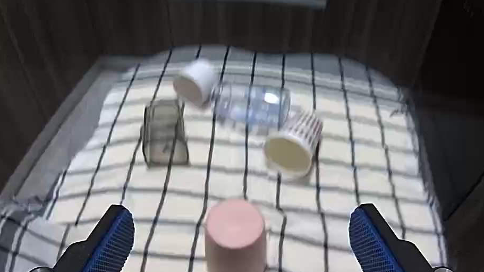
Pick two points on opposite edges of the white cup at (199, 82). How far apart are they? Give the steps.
Real size ≈ 6.5 cm
Endpoints: (181, 71), (212, 91)
Apparent size = √((212 − 181)² + (91 − 71)²) = 37 px
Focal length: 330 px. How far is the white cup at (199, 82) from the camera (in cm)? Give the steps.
Depth = focal length × real size ÷ apparent size = 330 × 6.5 ÷ 37 = 58.0 cm
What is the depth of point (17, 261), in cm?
29.9
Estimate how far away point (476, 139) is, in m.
0.678
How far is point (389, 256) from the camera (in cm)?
8.2
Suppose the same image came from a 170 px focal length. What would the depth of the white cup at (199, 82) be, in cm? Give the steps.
Depth = focal length × real size ÷ apparent size = 170 × 6.5 ÷ 37 = 29.9 cm
